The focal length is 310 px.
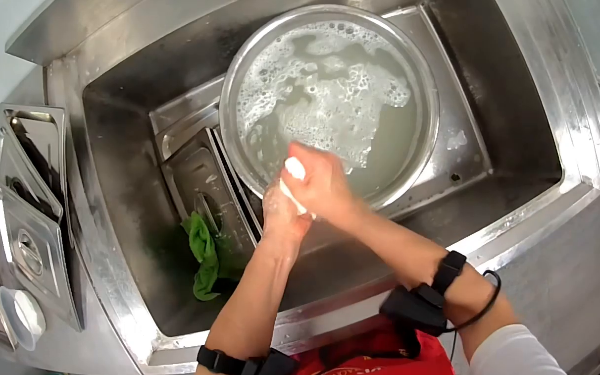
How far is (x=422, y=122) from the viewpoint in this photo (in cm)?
56.8

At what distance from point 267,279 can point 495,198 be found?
618 mm

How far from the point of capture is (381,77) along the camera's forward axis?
1.874 feet

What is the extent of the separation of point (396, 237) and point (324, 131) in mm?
309

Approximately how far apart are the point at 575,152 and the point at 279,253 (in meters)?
0.56

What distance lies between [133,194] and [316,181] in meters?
0.46

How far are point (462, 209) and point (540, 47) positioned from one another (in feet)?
1.40

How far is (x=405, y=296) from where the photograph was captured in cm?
30.1

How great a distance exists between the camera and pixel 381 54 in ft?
1.87

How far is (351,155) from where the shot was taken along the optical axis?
1.953 feet

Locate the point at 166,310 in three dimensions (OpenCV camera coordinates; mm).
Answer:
(-275, 255, 545)

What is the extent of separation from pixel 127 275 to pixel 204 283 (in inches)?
8.96

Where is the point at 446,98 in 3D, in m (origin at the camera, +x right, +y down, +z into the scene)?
(0.373, -0.222, 0.686)

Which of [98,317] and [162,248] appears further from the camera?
[162,248]

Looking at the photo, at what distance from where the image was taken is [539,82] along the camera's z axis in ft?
1.30

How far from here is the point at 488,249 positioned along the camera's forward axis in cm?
42.1

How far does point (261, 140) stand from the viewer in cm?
59.6

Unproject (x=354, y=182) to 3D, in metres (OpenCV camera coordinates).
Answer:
(0.108, -0.009, 0.592)

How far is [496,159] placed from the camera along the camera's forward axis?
653mm
